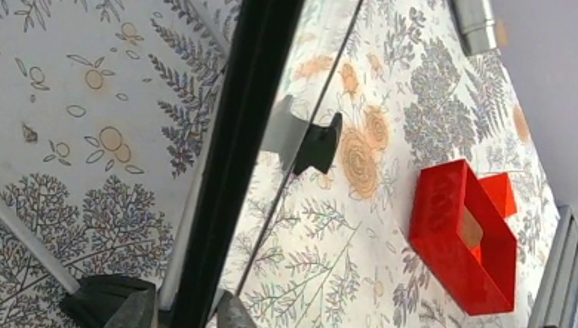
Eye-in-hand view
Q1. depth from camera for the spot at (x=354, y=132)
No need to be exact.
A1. From where the picture was taken, the spot at (x=354, y=132) is about 41 centimetres away.

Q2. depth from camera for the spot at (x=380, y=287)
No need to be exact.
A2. From where the picture was taken, the spot at (x=380, y=287) is about 39 centimetres away.

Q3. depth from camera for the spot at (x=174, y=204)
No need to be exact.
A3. From where the picture was taken, the spot at (x=174, y=204) is about 26 centimetres away.

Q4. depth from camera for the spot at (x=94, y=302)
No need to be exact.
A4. From where the picture was taken, the spot at (x=94, y=302) is about 21 centimetres away.

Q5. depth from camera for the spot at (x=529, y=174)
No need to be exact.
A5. From where the picture was taken, the spot at (x=529, y=174) is about 70 centimetres away.

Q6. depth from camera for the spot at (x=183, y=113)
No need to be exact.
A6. From where the picture was taken, the spot at (x=183, y=113) is about 28 centimetres away.

